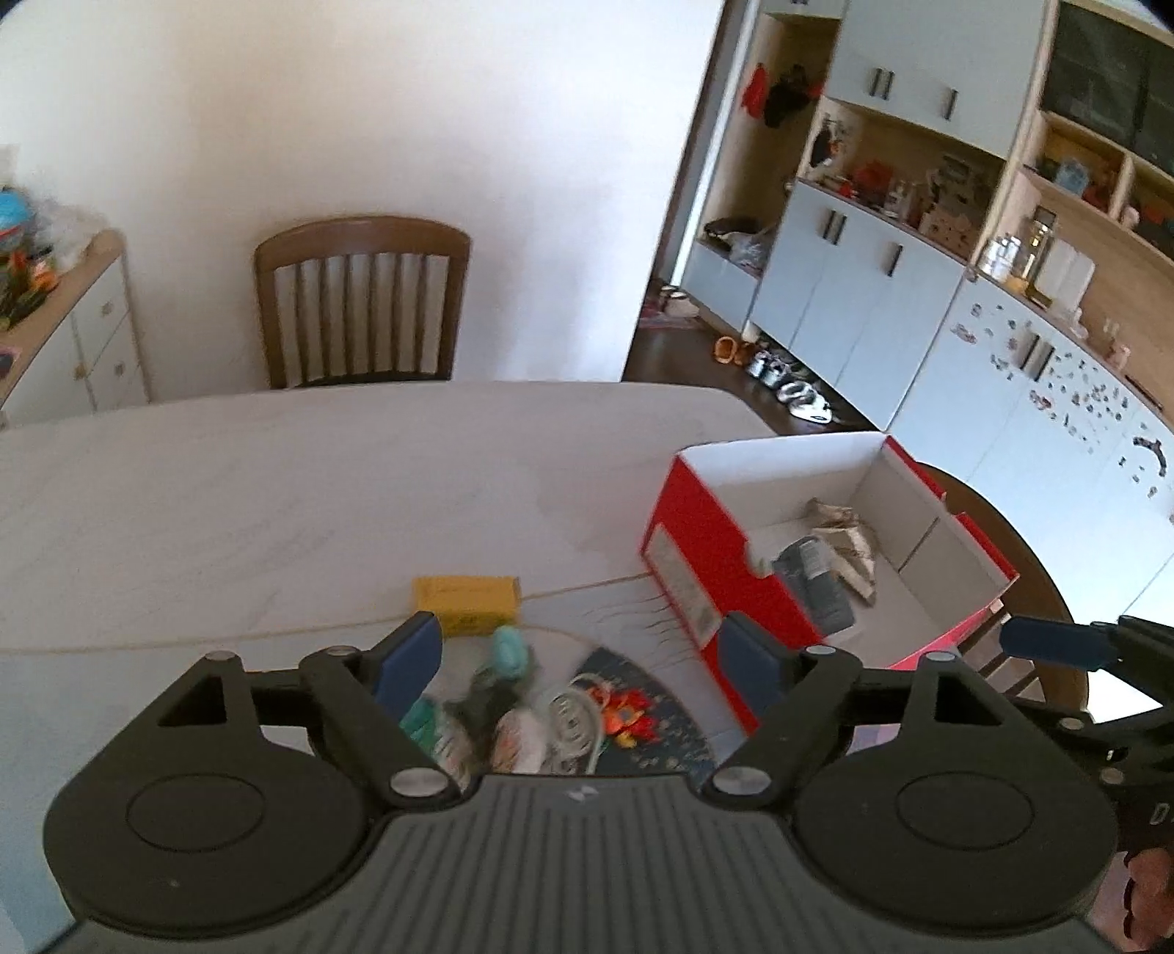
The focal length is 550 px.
(1) For someone being photographed and looking back at this camera, is the crumpled silver wrapper on their right or left?
Solution: Left.
(2) Would a gripper starting at the left edge of the image have more or less risk of hitting the crumpled silver wrapper than one at the right edge?
Solution: Less.
